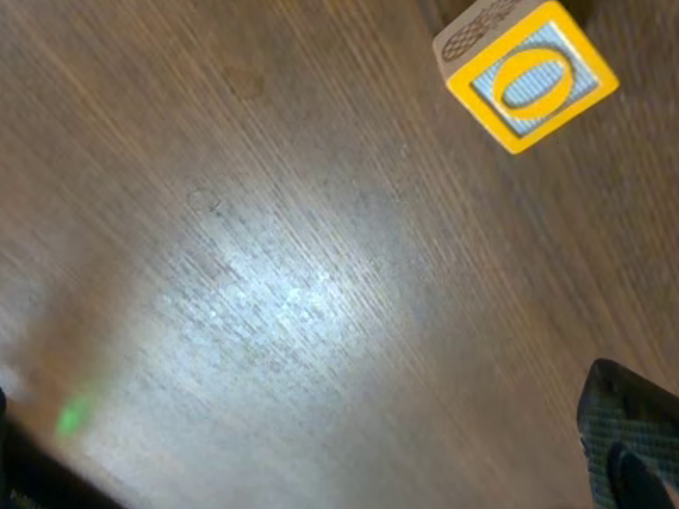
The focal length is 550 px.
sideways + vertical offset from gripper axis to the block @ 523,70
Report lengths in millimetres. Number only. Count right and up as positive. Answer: 61, 44
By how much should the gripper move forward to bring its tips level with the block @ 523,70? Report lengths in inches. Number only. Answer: 2.5
